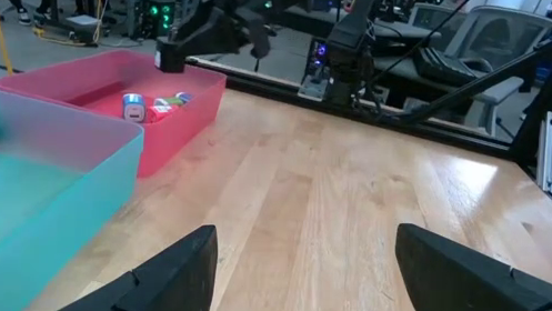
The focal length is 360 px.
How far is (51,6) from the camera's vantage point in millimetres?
3797

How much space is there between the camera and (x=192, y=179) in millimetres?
416

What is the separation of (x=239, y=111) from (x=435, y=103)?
0.38 metres

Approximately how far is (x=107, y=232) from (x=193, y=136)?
224 mm

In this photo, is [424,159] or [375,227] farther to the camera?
[424,159]

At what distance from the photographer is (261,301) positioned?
0.906ft

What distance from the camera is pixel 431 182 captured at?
1.751ft

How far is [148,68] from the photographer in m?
0.61

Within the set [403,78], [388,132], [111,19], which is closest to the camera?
[388,132]

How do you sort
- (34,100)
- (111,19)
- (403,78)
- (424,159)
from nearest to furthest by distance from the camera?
(34,100) < (424,159) < (403,78) < (111,19)

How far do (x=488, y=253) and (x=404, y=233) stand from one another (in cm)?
36.7

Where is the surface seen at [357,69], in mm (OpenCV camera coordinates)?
(156, -166, 705)

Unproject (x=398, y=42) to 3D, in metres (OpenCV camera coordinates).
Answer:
(0.381, -0.351, 1.142)

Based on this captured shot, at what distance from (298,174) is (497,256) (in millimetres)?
247

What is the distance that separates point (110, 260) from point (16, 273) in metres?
0.07

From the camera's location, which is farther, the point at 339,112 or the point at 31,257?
the point at 339,112

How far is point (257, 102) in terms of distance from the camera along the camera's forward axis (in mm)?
704

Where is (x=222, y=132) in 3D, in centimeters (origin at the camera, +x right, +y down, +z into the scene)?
(-8.1, -3.4, 54.9)

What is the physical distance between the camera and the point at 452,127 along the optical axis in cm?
74.7

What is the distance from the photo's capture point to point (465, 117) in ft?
3.24

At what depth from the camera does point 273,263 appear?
0.32 m

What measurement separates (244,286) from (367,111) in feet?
1.70

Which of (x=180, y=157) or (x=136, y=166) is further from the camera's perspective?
(x=180, y=157)
